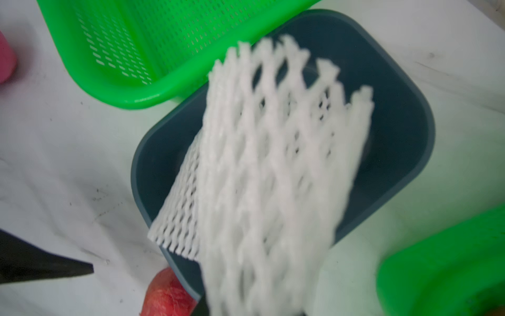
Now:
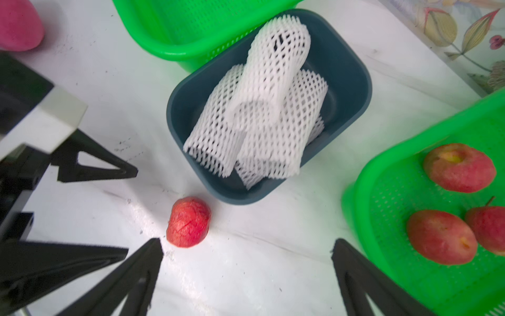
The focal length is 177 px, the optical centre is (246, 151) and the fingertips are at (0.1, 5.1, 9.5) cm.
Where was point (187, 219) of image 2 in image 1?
[162, 315]
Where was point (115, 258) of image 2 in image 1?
out of view
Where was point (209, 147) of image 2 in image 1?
[179, 245]
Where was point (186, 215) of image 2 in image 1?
[160, 309]
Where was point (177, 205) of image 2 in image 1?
[151, 293]
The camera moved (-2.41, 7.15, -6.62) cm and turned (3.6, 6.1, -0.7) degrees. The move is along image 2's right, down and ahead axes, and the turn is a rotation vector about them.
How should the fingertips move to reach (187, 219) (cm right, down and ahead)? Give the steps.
Same point in image 1: (162, 315)
Lens distortion: small
Corrected for the turn = (162, 315) rotated by (-3.6, -6.1, 0.7) degrees = (128, 347)
Disparity in y = 347 - 219 = 128 px
Pixels from centre = 347 - 151 = 196 px
Depth = (focal length × move down - pixels from centre × move ahead) / disparity = (177 × 7.15 - 196 × (-6.62)) / 128 = (1265.55 - (-1297.52)) / 128 = 2563.07 / 128 = 20.0 cm
Right of the camera ≈ -6.7 cm
Down from the camera ≈ 7.2 cm
Offset = (right, down, depth) - fingertips = (-6.7, 7.2, 20.0) - (0.1, 5.1, 9.5) = (-6.8, 2.1, 10.5) cm
Would closing now pinch that exact spot? no
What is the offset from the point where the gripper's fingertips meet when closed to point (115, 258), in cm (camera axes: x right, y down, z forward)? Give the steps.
Same point in image 1: out of view, so can't triangulate
Estimated depth ≈ 14.7 cm
Right of the camera ≈ -10.9 cm
Down from the camera ≈ 8.3 cm
Offset = (right, down, depth) - fingertips = (-10.9, 8.3, 14.7) - (0.1, 5.1, 9.5) = (-11.0, 3.2, 5.2) cm
Would closing now pinch that exact spot? no
